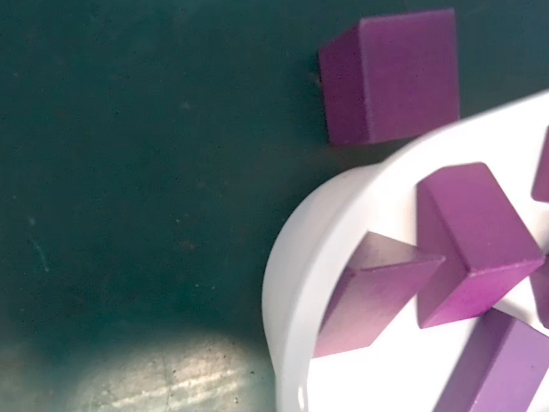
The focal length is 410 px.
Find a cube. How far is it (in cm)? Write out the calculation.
Location: (390, 65)
Endpoints: (322, 85), (456, 71)
Size in pixels = √((456 − 322)² + (85 − 71)²) = 135 px
Actual size ≈ 3.8 cm
Depth = focal length × actual size ÷ size in pixels = 410 × 3.8 ÷ 135 = 11.5 cm
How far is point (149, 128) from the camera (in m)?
0.12
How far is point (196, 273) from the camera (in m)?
0.13
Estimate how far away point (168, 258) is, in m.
0.13
